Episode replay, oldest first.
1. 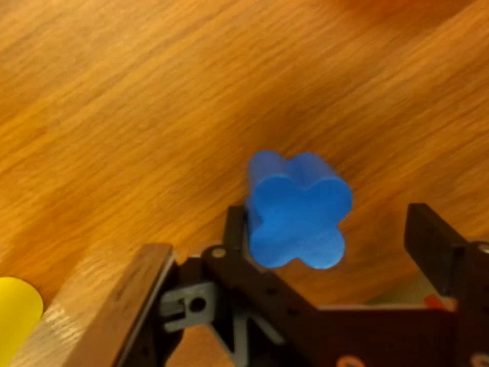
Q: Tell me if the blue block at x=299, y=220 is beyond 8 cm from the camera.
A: Yes
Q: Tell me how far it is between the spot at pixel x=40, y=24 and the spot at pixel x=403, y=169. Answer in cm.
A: My estimate is 16.5 cm.
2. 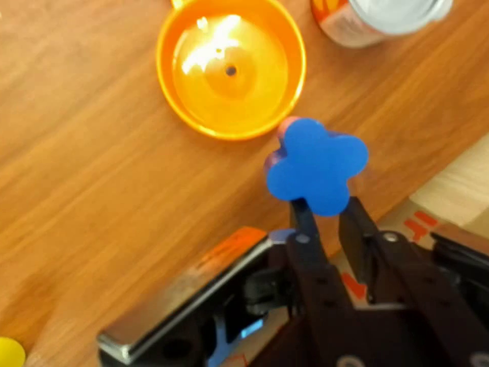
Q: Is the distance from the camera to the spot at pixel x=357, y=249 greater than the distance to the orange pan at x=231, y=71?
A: No
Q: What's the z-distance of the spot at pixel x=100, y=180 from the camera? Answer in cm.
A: Its depth is about 26.0 cm.
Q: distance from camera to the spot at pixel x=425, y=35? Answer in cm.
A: Estimated at 26.4 cm.
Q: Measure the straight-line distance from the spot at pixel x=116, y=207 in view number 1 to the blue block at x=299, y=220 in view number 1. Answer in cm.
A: It comes to 8.8 cm.
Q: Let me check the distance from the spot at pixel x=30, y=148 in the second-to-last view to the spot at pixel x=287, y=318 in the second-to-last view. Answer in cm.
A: approx 14.1 cm
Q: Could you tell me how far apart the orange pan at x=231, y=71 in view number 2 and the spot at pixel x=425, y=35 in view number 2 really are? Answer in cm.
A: Around 14.4 cm, point to point.
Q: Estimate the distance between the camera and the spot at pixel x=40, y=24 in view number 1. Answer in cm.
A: Approximately 15.3 cm.
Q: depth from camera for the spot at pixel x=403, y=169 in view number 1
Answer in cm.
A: 17.1 cm.
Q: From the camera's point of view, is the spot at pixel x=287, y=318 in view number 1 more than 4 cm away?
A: Yes
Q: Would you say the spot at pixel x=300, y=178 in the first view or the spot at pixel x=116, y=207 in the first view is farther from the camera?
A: the spot at pixel x=116, y=207 in the first view
